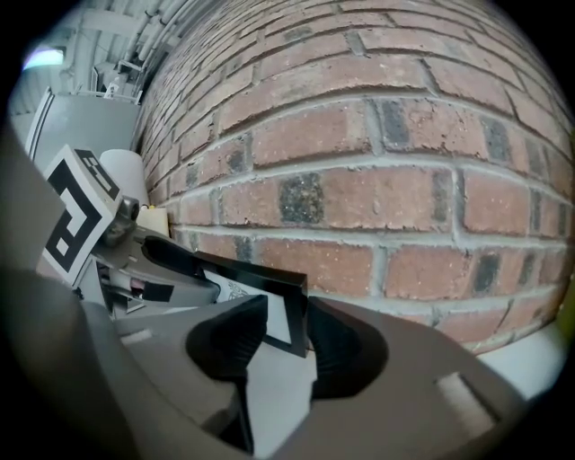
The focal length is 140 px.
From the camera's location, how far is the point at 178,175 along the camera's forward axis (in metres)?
0.21

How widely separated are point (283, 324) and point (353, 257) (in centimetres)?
8.8

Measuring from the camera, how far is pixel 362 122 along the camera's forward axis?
8.1 centimetres

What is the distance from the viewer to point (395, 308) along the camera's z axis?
3.49 inches

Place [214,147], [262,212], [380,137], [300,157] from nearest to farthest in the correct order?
1. [380,137]
2. [300,157]
3. [262,212]
4. [214,147]

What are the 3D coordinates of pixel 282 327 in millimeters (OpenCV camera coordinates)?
(-7, 92, 113)

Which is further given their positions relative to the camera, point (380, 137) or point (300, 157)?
point (300, 157)

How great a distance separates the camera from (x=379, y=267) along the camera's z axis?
92mm

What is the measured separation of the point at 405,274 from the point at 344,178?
0.290 feet

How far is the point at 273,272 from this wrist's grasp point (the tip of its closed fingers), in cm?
2.0

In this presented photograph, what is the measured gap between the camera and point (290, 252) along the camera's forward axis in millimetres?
124

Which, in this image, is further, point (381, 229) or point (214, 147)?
point (214, 147)

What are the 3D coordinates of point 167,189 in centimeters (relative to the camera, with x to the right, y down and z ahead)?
(-27.7, -9.4, 24.0)

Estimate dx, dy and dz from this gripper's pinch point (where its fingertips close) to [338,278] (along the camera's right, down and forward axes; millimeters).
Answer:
(48, -13, 2)

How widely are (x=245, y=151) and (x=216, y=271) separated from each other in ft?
0.43

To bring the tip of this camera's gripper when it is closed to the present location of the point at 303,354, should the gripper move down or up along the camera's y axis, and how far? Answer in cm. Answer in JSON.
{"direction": "down", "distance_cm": 7.9}

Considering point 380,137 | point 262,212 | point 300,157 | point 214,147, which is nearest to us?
point 380,137

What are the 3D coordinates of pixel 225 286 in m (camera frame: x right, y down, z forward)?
(-0.068, 0.058, 0.129)

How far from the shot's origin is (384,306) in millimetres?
93

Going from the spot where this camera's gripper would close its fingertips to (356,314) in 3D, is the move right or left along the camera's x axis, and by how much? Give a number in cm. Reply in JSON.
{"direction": "right", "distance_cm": 4.4}

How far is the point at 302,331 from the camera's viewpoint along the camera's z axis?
106 mm

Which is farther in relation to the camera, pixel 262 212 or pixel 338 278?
pixel 262 212

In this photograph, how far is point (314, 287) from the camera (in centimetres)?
11.8

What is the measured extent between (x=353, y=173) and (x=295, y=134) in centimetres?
6.2

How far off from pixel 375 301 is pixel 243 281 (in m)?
0.12

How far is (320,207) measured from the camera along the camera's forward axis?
107 millimetres

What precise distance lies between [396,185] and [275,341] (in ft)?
0.60
